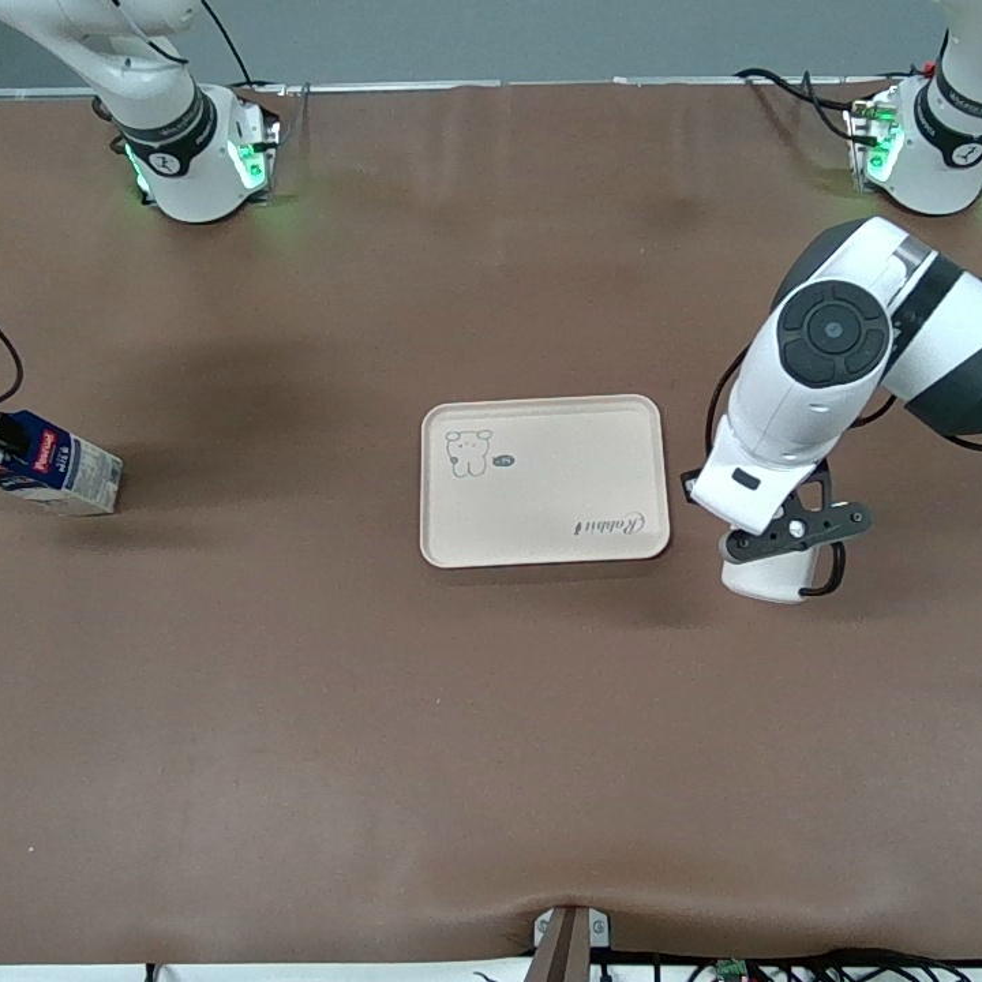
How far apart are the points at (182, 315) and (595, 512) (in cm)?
63.3
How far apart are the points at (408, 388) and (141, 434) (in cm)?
35.3
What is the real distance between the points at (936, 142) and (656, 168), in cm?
37.1
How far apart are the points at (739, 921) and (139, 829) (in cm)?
66.4
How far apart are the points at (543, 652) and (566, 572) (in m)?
0.101
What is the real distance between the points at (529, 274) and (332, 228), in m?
0.297
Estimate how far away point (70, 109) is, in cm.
135.9
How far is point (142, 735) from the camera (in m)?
1.040
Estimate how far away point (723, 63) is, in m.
2.377
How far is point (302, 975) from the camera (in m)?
0.955
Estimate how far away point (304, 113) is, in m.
1.339
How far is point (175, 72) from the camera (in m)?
1.094
